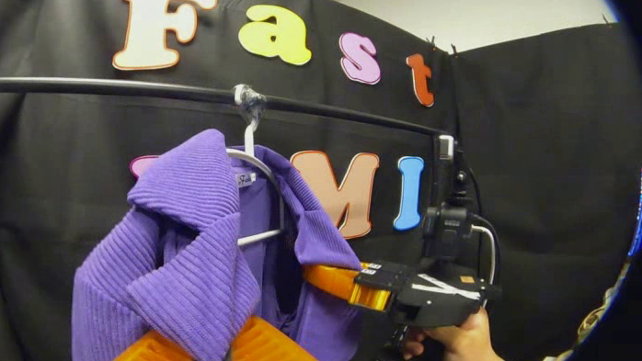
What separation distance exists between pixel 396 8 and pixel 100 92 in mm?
2007

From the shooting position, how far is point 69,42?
42.8 centimetres

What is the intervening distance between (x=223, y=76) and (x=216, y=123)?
138 millimetres

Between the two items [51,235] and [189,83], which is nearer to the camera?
[51,235]

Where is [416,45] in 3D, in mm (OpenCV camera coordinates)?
(479, -644, 1150)

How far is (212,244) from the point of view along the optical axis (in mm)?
112

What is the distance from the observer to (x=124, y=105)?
20.53 inches

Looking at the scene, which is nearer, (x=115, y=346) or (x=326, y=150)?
(x=115, y=346)

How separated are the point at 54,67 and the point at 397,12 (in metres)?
1.94

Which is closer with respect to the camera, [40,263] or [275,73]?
[40,263]

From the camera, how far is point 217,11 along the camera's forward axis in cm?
64.3

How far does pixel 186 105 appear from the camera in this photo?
0.60 meters

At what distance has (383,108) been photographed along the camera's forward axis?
96.7cm

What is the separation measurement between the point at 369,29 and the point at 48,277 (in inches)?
51.96

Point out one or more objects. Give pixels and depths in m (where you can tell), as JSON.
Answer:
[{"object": "black rail", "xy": [87, 89], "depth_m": 0.200}, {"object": "white hanger", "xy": [261, 169]}, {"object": "purple garment", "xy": [189, 262], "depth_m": 0.104}]

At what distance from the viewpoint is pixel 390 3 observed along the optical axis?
166.9 cm

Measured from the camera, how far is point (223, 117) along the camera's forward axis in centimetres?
65.7

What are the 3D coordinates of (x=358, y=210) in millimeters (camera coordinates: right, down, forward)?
(113, 99, 863)
